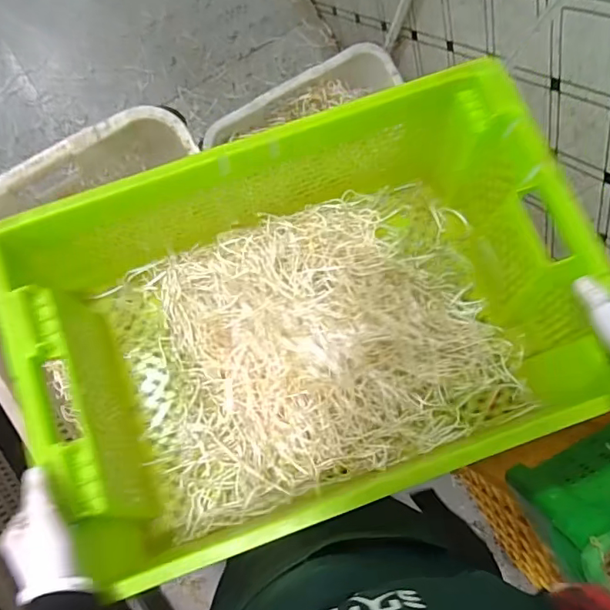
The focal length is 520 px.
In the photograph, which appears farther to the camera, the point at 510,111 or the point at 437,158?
the point at 437,158

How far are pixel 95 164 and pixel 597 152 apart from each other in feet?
2.482

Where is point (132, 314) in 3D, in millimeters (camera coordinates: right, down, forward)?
(-234, 19, 701)

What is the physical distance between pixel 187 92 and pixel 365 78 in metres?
0.500

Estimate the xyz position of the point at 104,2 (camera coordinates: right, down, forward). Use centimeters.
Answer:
(-50.5, -73.7, 140.3)

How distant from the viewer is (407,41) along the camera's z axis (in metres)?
1.121

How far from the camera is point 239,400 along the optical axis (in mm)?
638

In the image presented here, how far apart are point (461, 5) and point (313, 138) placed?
18.85 inches

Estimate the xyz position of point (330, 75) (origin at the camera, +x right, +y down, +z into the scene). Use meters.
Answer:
(0.049, -0.452, 1.128)

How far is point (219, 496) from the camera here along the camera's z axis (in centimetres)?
61.3

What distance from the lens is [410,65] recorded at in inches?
44.89

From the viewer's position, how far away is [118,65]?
4.584 ft

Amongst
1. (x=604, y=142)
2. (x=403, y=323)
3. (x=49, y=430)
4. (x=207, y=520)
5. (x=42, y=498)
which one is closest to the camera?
(x=42, y=498)

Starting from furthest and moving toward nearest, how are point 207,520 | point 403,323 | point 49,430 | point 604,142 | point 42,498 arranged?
point 604,142 → point 403,323 → point 207,520 → point 49,430 → point 42,498

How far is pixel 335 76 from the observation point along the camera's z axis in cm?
113.0

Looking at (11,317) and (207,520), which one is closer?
(11,317)

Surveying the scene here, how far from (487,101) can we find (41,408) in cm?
58.8

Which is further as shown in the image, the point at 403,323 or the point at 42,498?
the point at 403,323

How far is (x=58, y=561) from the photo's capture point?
15.81 inches

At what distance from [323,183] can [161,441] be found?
0.658 meters

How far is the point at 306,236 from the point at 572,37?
44.6 centimetres

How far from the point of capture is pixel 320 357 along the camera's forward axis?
0.654 meters

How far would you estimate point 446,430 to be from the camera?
0.635 m
